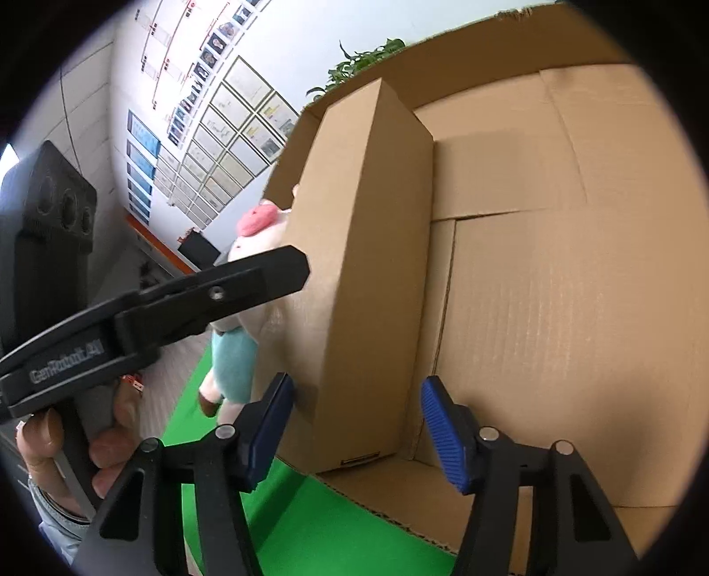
Given the spot at (515, 304) and the spot at (283, 114), return the one farther from the camera.
spot at (283, 114)
Distance of the spot at (282, 80) from camera < 0.71 m?
No
What is the depth value of the spot at (517, 218)? In meters, please.
0.156
Is the spot at (231, 98) located more distant from the camera compared to the spot at (454, 138)?
Yes
Report the depth value at the spot at (507, 138). In meters, please.
0.171
how far is the spot at (282, 80) from the spot at (517, 218) in real life
In meters, please.
1.535
